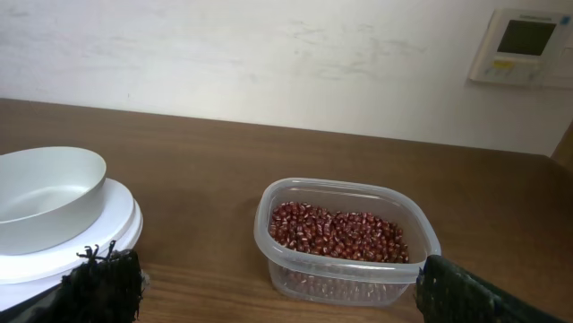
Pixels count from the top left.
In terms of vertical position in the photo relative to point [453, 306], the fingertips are further up.
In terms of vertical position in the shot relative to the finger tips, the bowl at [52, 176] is further up.
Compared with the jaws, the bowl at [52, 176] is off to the left.
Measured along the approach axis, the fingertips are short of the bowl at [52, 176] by 0.20 meters.
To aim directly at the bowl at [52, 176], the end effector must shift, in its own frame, down.
